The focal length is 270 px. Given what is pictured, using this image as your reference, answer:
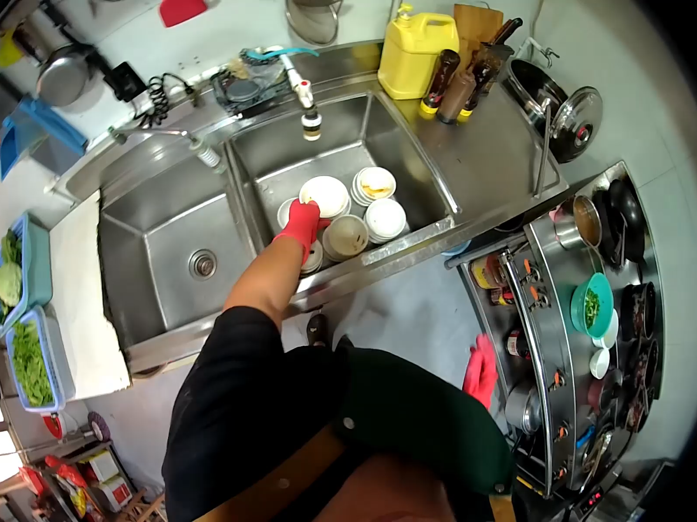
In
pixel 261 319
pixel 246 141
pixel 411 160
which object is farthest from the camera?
pixel 246 141

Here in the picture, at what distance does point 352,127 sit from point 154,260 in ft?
2.98

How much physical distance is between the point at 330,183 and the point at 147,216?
2.585 ft

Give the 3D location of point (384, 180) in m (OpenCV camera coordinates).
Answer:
(0.117, -0.252, 0.813)

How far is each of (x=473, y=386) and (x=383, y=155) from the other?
765 mm

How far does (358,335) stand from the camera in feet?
4.39

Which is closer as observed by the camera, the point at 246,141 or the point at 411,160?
the point at 411,160

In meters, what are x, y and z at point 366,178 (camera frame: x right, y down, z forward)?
(0.061, -0.257, 0.813)

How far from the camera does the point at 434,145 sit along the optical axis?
2.345 ft

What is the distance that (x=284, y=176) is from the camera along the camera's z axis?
3.009ft

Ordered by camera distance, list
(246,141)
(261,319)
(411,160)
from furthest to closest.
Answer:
(246,141)
(411,160)
(261,319)

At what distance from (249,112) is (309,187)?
12.37 inches

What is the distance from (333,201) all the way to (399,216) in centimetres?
22.1

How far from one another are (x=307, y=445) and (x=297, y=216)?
448 mm

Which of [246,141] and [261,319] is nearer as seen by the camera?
[261,319]

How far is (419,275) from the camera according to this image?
143.3cm

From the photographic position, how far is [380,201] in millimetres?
752

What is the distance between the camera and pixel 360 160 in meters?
0.95

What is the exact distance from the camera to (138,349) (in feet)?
1.65

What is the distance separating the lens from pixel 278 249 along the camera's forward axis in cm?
42.6

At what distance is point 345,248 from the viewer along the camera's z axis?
0.76m

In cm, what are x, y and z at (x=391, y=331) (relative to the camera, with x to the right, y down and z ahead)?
(23.3, 37.1, 138.1)
